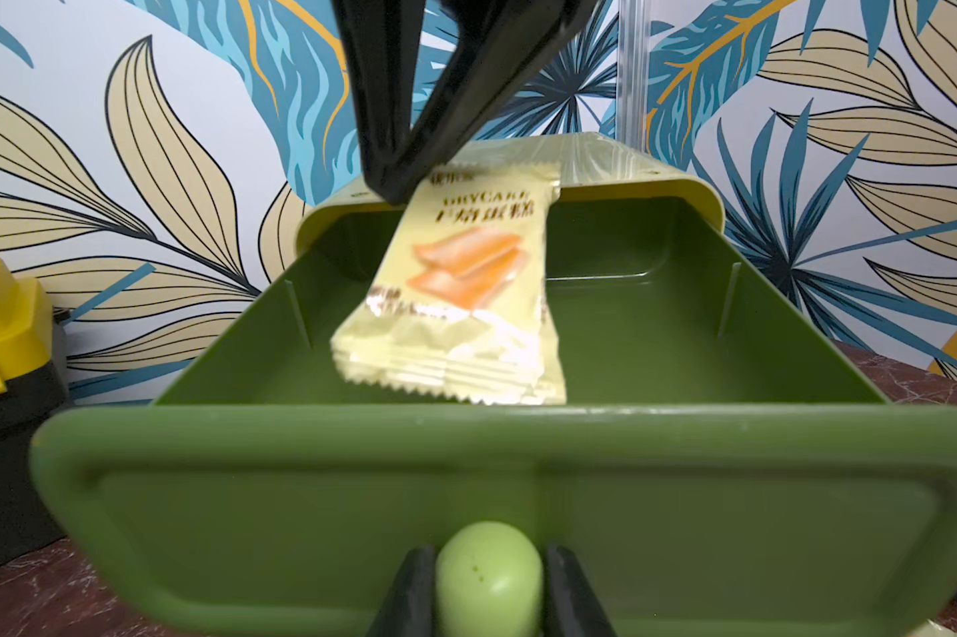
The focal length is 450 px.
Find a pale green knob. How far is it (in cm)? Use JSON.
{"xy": [490, 562], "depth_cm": 8.2}
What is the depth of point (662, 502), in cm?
8.7
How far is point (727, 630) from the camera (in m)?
0.102
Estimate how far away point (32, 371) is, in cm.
29.4
